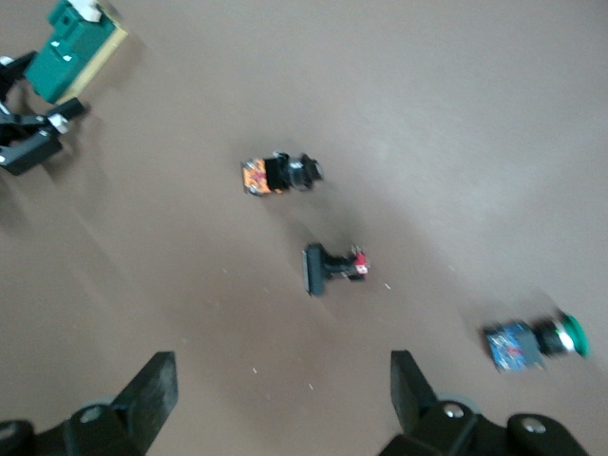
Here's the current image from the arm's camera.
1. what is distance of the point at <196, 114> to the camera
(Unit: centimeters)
40.8
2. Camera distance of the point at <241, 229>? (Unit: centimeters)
41.0
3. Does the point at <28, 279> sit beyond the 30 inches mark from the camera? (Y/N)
N.
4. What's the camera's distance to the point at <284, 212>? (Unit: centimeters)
39.7
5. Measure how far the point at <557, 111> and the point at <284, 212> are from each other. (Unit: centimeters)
27.4
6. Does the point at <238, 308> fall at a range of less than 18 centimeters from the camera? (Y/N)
N.
